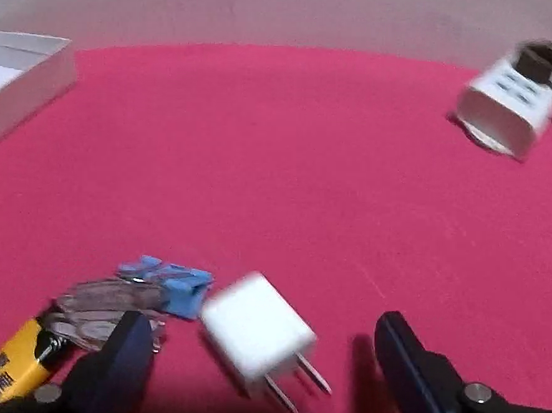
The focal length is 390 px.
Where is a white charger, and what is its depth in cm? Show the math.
Location: (256, 334)
Opposite edges: (232, 371), (305, 321)
Size in the image = √((305 - 232)² + (371 - 321)²) = 88 px
Actual size ≈ 2.7 cm
Depth = focal length · actual size / size in the image = 390 · 2.7 / 88 = 12.0 cm
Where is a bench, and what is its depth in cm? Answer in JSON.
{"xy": [329, 179], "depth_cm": 19.4}
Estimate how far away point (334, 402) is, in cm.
12.0
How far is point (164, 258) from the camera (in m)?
0.165
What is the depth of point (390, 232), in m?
0.170
